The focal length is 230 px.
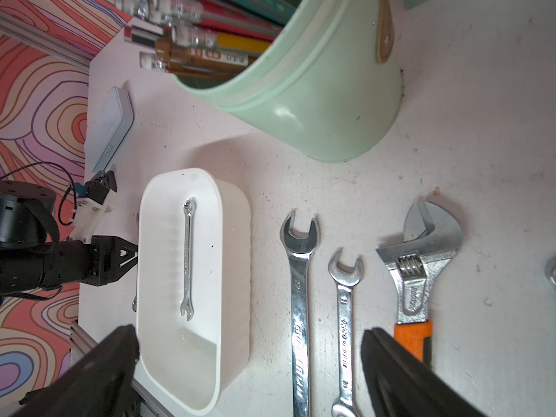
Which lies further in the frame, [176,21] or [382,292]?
[382,292]

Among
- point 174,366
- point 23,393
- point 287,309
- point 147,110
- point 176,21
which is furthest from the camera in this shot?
point 23,393

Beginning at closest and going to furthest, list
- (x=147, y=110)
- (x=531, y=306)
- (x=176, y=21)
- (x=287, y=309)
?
1. (x=176, y=21)
2. (x=531, y=306)
3. (x=287, y=309)
4. (x=147, y=110)

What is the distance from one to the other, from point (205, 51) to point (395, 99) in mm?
152

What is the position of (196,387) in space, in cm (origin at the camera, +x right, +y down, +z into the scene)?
(-9.6, 19.5, 26.2)

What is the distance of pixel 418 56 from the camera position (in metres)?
0.206

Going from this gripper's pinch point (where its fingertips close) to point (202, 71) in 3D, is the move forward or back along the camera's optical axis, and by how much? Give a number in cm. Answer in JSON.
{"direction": "forward", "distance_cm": 2.6}

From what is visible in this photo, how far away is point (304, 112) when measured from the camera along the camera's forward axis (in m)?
0.132

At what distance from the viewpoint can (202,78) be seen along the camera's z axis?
0.123 metres

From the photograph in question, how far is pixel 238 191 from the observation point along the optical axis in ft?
0.896

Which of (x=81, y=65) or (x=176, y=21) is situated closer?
(x=176, y=21)

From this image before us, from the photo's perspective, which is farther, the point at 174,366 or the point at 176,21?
the point at 174,366

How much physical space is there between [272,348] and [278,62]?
0.264m

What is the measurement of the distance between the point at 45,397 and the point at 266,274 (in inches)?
8.85

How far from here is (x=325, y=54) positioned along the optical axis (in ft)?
0.348

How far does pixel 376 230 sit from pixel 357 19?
153mm

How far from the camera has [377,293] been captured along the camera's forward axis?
21.3 cm

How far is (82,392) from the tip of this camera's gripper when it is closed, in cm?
5.7

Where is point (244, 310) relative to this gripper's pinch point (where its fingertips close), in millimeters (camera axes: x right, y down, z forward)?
(-30, 58, 169)

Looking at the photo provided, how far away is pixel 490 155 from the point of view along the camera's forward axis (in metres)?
0.181

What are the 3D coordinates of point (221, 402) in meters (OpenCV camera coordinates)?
(-0.075, 0.237, 0.298)

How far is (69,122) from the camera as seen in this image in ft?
2.014

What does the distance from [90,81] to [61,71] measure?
0.069 metres

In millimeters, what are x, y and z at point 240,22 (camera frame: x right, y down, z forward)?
(-18, -82, 109)

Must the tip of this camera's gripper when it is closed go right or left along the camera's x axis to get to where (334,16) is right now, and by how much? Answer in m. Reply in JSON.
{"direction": "right", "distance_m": 0.031}

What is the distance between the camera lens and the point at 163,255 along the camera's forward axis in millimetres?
342

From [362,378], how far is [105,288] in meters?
0.553
